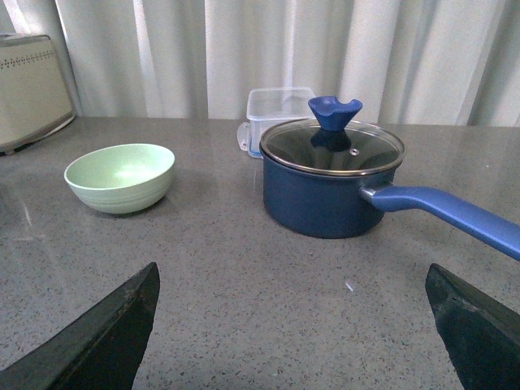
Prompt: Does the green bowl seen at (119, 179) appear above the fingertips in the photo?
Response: yes

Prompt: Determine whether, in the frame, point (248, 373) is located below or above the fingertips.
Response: below

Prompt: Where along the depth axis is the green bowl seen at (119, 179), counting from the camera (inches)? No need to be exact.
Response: 19

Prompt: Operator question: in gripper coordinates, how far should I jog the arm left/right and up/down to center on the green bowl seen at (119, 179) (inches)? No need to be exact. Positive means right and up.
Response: [-8, -6]

